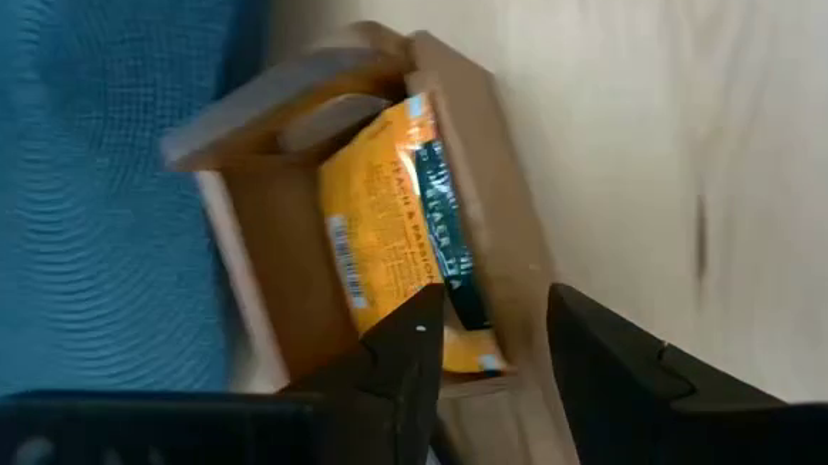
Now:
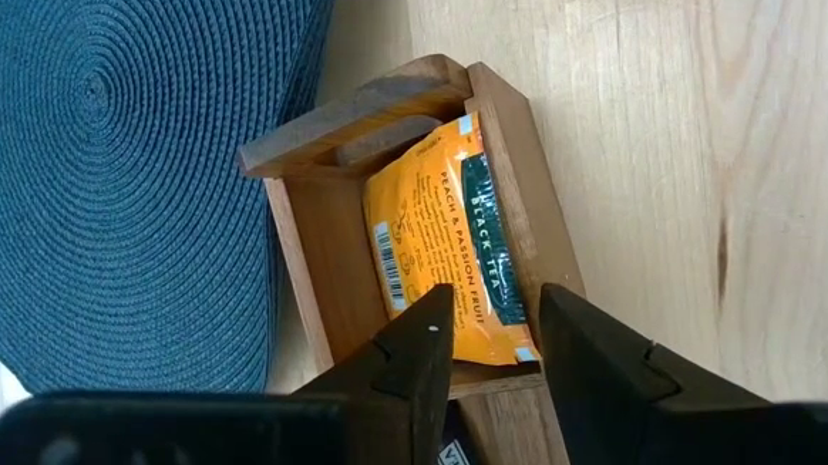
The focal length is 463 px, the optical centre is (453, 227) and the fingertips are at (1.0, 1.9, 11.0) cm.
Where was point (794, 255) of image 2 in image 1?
[779, 236]
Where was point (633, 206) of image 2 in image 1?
[605, 190]
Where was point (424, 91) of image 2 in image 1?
[358, 66]
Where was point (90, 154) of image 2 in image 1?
[32, 151]
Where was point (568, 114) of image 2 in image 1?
[531, 89]
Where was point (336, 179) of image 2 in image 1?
[282, 169]
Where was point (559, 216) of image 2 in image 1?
[525, 204]
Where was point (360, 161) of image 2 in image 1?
[308, 148]
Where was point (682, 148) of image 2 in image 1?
[656, 123]
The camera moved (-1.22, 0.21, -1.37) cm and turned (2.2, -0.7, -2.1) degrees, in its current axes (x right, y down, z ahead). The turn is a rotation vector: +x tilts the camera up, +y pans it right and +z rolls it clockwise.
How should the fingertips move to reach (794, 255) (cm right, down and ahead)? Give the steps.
Match in image 1: (779, 236)
Lens distortion: small
Without the rotation = (779, 236) rotated by (-2.2, 0.7, 2.1) degrees = (787, 266)
Parallax in y = 266 - 255 = 11 px
Pixels from centre = 266 - 227 = 39 px
Depth = (focal length * move down - pixels from centre * move ahead) / parallax = (463 * 0.21 - 39 * (-1.37)) / 11 = (97.23 - (-53.43)) / 11 = 150.66 / 11 = 13.7 cm
Right of the camera = (x - centre x) * depth / focal length = (794 - 453) * 13.7 / 463 = 10.1 cm
Down from the camera = (y - centre y) * depth / focal length = (255 - 227) * 13.7 / 463 = 0.8 cm
Offset = (right, down, depth) - fingertips = (10.1, 0.8, 13.7) - (1.0, 1.9, 11.0) = (9.1, -1.1, 2.7) cm
Between the fingers? no
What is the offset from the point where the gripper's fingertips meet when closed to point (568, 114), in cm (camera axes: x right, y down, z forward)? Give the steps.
Match in image 1: (531, 89)
Lens distortion: small
Without the rotation = (531, 89) rotated by (-2.2, 0.7, 2.1) degrees = (541, 111)
Parallax in x = 541 - 568 = -27 px
Pixels from centre = 541 - 453 = 88 px
Depth = (focal length * move right - pixels from centre * move ahead) / parallax = (463 * (-1.22) - 88 * (-1.37)) / (-27) = (-564.86 - (-120.56)) / (-27) = -444.3 / (-27) = 16.5 cm
Right of the camera = (x - centre x) * depth / focal length = (568 - 453) * 16.5 / 463 = 4.1 cm
Down from the camera = (y - centre y) * depth / focal length = (114 - 227) * 16.5 / 463 = -4.0 cm
Offset = (right, down, depth) - fingertips = (4.1, -4.0, 16.5) - (1.0, 1.9, 11.0) = (3.1, -5.9, 5.5) cm
Between the fingers? no
